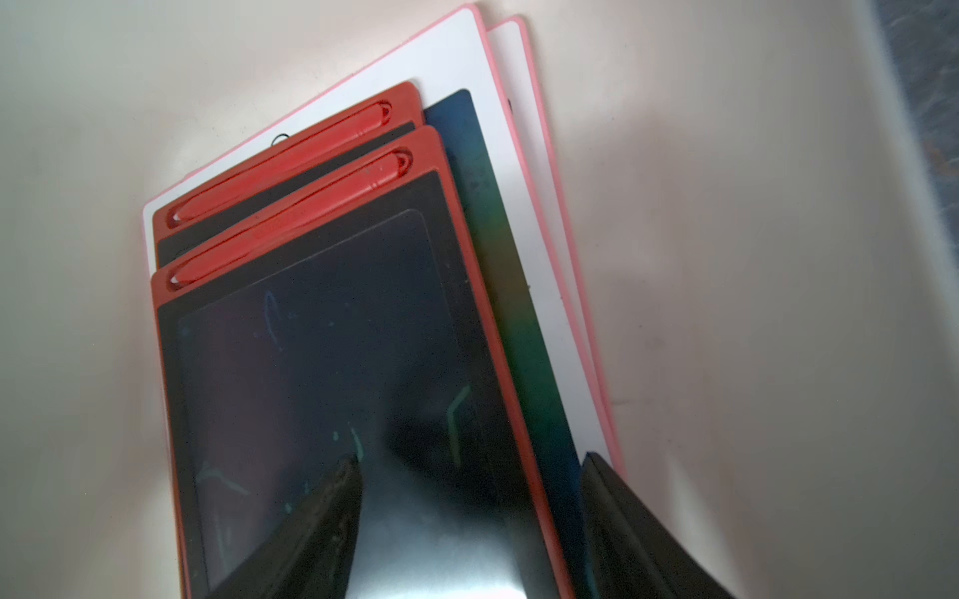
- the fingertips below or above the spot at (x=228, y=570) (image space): above
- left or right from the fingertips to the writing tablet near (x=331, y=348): left
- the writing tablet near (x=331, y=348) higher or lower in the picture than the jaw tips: higher
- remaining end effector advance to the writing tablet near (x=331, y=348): 4 cm
